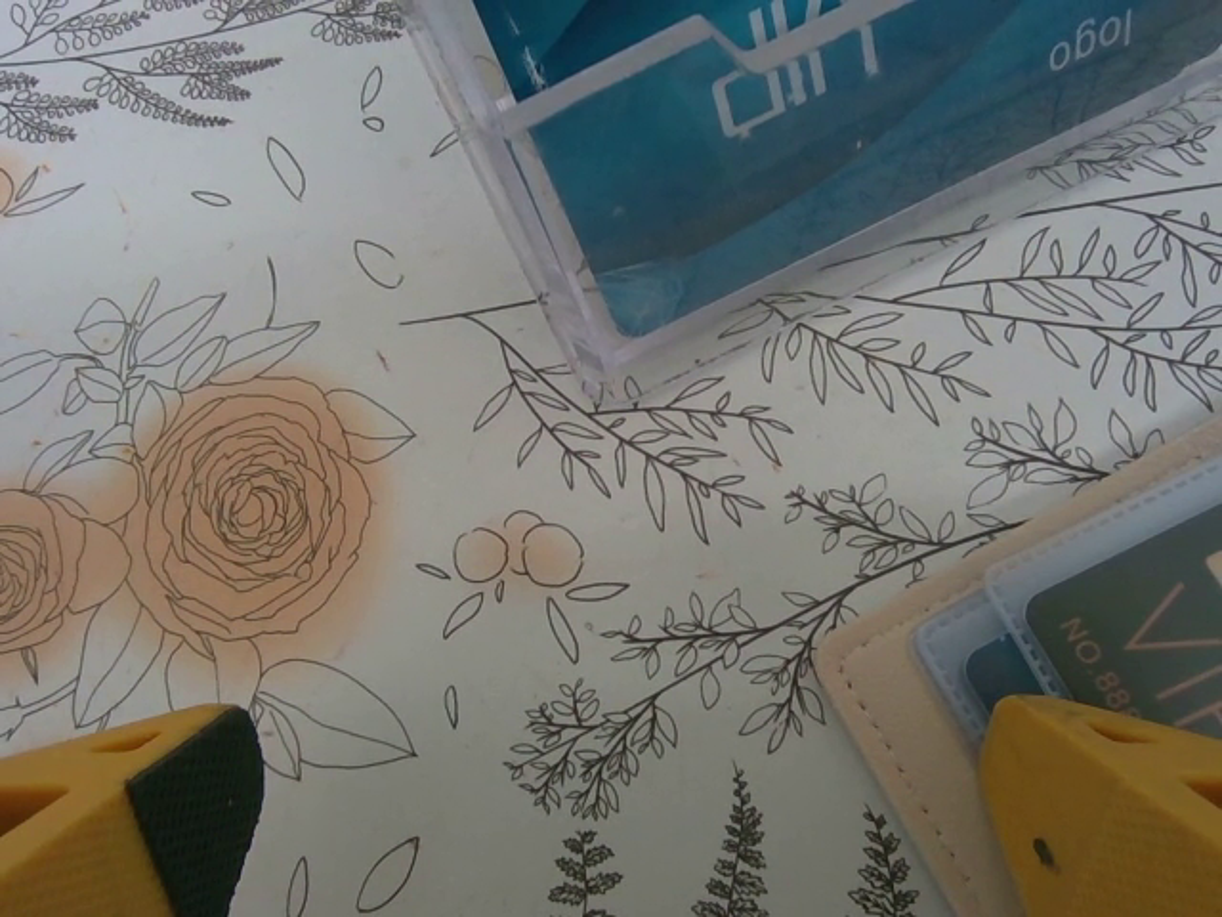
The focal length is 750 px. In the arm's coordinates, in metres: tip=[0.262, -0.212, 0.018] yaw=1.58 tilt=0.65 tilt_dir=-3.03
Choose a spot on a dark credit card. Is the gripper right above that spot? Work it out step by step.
Dark credit card: pixel (1127, 610)
Spot straight below the gripper: (625, 725)
Offset right in the image ≈ 0.068 m
Offset up in the image ≈ 0.014 m
Image right, in the arm's axes = (cos(yaw), sin(yaw)) = (cos(1.58), sin(1.58)) = (-0.009, 1.000)
Image up, in the arm's axes = (-sin(yaw), cos(yaw)) = (-1.000, -0.009)
Move = offset right × image right + offset up × image up = 0.068 × (-0.009, 1.000) + 0.014 × (-1.000, -0.009) = (-0.015, 0.068) m
Goal = tip + move = (0.262, -0.212) + (-0.015, 0.068) = (0.247, -0.144) m
Distance to move = √((-0.015)² + 0.068²) = 0.070 m
Lined up (within 0.02 m)? 0.070 ≥ 0.02, so no
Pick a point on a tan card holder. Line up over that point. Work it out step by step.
Tan card holder: pixel (896, 669)
Spot straight below the gripper: (625, 725)
Offset right in the image ≈ 0.037 m
Offset up in the image ≈ 0.007 m
Image right, in the arm's axes = (cos(yaw), sin(yaw)) = (cos(1.58), sin(1.58)) = (-0.009, 1.000)
Image up, in the arm's axes = (-sin(yaw), cos(yaw)) = (-1.000, -0.009)
Move = offset right × image right + offset up × image up = 0.037 × (-0.009, 1.000) + 0.007 × (-1.000, -0.009) = (-0.007, 0.037) m
Goal = tip + move = (0.262, -0.212) + (-0.007, 0.037) = (0.255, -0.175) m
Distance to move = √((-0.007)² + 0.037²) = 0.038 m
Lined up already (within 0.02 m)? 0.038 ≥ 0.02, so no
